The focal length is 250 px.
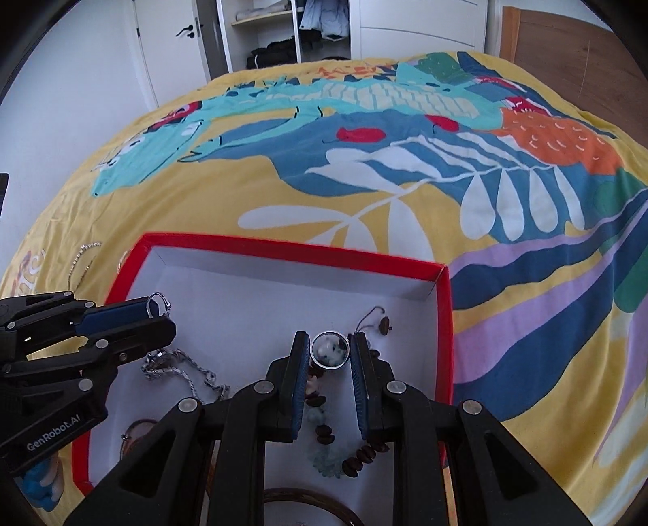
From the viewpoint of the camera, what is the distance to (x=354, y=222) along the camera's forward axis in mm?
185

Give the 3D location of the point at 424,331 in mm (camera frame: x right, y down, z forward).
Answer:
(51, 30, 126)

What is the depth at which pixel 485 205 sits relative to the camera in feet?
0.615

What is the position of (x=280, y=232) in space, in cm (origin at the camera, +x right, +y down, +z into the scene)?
(-3.7, -3.3, 18.4)

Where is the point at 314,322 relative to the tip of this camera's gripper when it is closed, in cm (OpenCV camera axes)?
(-1.0, -0.9, 1.6)

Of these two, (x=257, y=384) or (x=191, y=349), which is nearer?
(x=257, y=384)

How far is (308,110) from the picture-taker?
1.123 ft

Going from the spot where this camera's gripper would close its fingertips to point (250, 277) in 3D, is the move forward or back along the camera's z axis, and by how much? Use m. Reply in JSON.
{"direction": "forward", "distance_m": 0.032}

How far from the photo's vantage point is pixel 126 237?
0.694 feet

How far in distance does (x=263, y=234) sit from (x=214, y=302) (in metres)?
0.064

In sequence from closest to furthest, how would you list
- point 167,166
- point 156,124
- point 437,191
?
point 437,191 → point 167,166 → point 156,124

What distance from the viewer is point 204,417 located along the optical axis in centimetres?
6.5

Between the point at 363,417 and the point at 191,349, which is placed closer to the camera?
the point at 363,417

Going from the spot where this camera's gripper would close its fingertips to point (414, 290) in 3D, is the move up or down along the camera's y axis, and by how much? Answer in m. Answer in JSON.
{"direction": "up", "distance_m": 0.029}

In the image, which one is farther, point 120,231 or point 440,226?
point 120,231

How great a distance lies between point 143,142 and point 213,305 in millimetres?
566

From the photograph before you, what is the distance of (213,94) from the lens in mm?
557

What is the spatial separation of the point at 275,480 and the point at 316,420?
0.043m

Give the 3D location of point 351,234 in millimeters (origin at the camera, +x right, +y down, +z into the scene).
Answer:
(16, -30, 179)

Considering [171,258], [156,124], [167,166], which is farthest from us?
[156,124]

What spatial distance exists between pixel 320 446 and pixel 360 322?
73mm

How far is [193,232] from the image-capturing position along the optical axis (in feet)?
0.648

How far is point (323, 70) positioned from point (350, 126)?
22.78 inches

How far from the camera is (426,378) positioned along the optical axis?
0.110 m

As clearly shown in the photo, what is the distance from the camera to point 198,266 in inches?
6.40

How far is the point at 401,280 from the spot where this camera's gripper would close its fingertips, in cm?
5.1

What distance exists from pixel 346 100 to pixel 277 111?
12.2 centimetres
